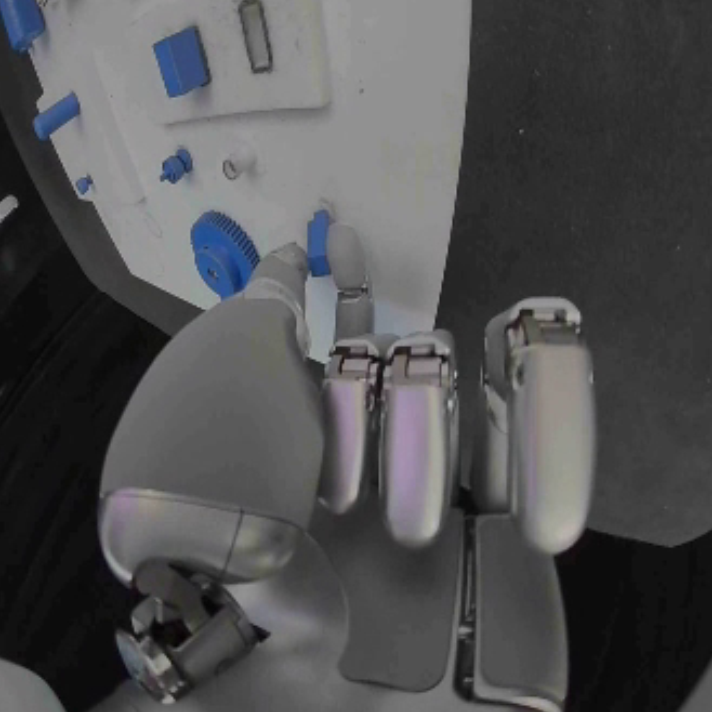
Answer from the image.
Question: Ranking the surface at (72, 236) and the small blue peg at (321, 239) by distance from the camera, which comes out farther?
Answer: the surface at (72, 236)

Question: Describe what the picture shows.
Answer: A silver-grey robotic hand reaches over a white surface, holding a small blue block between two fingertips near a toothed blue wheel and other small parts.

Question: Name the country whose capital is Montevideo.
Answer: Uruguay

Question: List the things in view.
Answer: Robotic hand, blue gear, blue blocks, blue cylinders, small blue part, small white part, metal bar, white board

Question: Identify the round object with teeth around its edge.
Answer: It is a blue gear.

